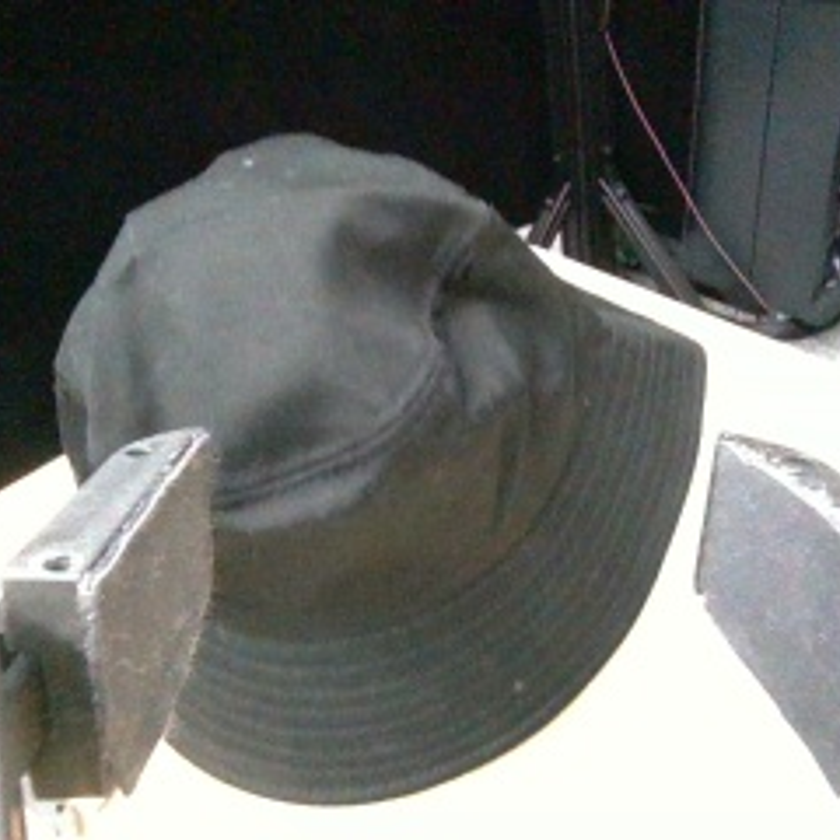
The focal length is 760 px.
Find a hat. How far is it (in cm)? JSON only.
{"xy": [449, 411], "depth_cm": 22.1}
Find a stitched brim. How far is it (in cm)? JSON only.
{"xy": [341, 722], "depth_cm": 28.1}
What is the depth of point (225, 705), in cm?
29.2
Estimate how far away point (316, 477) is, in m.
0.21
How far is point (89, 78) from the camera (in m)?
1.00
